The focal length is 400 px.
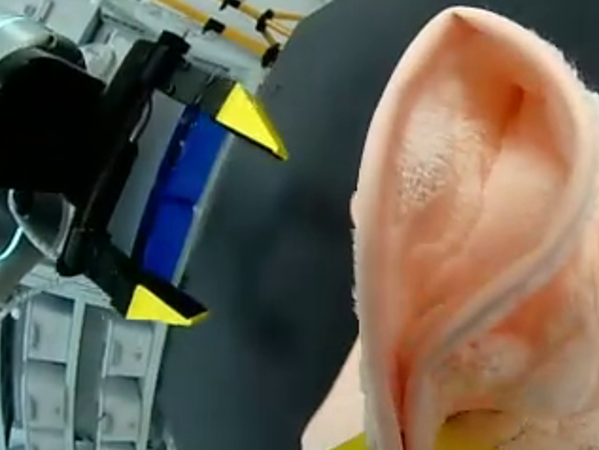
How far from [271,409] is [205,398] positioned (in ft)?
0.557

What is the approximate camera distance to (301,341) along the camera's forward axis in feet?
0.969

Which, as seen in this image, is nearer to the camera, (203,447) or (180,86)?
(180,86)

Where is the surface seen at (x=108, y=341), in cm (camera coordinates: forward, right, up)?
(180.6, -100.5, -52.5)

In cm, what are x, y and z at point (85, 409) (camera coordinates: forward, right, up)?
(181.2, -125.7, -90.9)

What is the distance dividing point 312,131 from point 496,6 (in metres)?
0.203

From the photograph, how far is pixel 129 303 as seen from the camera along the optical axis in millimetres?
179

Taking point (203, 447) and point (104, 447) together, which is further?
point (104, 447)

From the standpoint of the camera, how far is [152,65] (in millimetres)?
193

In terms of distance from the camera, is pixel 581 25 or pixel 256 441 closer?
pixel 581 25

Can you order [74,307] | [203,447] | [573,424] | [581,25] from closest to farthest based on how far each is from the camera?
[573,424], [581,25], [203,447], [74,307]

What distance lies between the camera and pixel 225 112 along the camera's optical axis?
19.0cm

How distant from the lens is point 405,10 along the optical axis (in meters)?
0.322

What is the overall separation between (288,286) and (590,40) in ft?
0.932

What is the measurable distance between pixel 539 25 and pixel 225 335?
0.404 metres

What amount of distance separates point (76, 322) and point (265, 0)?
1.856m

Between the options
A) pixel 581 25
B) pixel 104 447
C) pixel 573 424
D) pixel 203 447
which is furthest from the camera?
pixel 104 447

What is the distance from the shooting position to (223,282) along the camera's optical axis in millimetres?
462

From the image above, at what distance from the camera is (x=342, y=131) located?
332mm

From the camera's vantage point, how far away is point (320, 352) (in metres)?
0.272

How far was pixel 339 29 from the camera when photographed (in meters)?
0.422

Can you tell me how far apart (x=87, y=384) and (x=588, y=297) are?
225.3cm

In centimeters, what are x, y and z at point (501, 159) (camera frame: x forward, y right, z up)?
(10.1, 5.6, 2.0)
